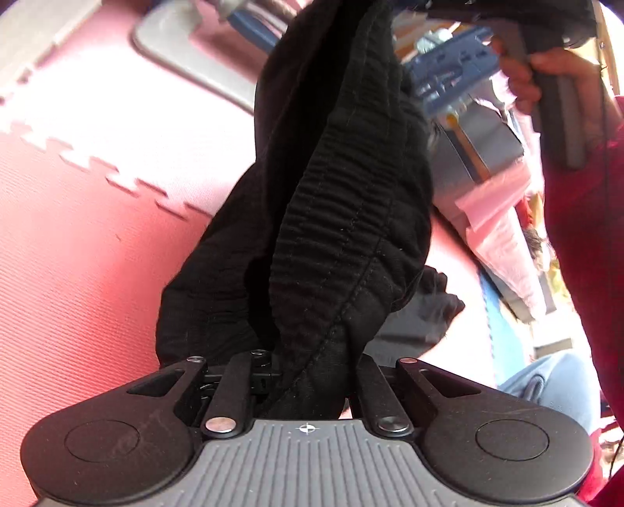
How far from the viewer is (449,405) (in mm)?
62

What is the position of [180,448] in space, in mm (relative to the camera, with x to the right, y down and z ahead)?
(-27, 38, 49)

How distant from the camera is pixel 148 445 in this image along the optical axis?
0.158 ft

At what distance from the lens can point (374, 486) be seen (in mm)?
41

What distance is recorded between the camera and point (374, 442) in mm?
54

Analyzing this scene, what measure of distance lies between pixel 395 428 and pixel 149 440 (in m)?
0.055

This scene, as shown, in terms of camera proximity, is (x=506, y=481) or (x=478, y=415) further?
(x=478, y=415)

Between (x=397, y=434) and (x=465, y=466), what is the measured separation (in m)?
0.018

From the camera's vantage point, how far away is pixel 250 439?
0.056 m

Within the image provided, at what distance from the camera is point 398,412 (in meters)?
0.063

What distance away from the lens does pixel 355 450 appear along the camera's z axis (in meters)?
0.052

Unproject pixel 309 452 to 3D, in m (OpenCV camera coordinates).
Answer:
(0.000, 0.037, 0.051)

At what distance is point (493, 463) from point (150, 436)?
0.074 m

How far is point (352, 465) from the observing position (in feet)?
0.156

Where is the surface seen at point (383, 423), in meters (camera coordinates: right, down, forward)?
(0.017, 0.035, 0.059)

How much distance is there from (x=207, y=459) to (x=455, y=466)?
5.0 centimetres

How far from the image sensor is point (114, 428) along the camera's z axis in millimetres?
50
